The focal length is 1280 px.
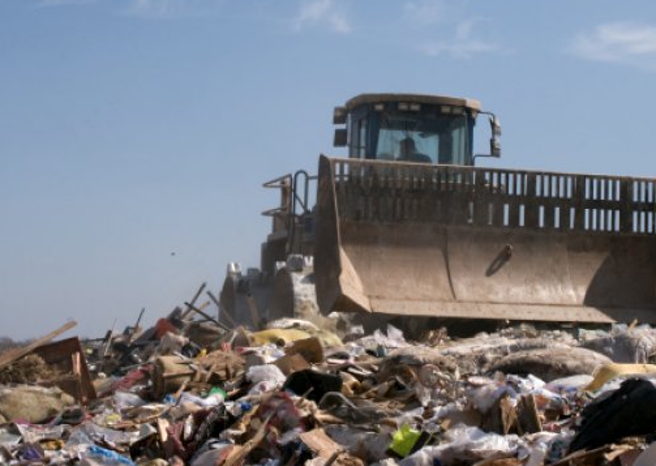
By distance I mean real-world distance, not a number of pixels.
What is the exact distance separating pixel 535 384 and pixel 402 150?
19.9 ft

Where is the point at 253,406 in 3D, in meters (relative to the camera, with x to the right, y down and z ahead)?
(-0.39, 0.91, 6.75)

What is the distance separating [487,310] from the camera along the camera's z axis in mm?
10677

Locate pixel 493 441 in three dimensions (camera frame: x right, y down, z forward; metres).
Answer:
(0.71, 0.89, 5.47)

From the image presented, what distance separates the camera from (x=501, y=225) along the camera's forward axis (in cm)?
1126

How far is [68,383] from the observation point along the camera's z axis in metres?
8.70

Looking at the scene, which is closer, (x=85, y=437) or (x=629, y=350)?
(x=85, y=437)

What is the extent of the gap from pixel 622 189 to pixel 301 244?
3.09m

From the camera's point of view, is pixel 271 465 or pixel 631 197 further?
pixel 631 197

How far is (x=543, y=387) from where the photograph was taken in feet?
22.0

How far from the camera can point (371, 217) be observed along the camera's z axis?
10943 millimetres

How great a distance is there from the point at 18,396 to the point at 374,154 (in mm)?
5320

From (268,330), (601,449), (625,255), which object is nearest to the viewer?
(601,449)

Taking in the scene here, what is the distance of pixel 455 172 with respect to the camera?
1131cm

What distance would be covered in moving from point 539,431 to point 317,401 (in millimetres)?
1372

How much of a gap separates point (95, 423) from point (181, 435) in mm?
937

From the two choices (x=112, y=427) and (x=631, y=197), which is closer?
(x=112, y=427)

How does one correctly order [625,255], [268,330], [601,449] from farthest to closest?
[625,255]
[268,330]
[601,449]

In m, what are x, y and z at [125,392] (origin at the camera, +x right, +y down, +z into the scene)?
(-1.30, 1.02, 8.28)

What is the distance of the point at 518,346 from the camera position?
8.23 meters

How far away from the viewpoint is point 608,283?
1123 centimetres

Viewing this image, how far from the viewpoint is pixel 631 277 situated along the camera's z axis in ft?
37.2

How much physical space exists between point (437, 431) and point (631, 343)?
2.68 metres
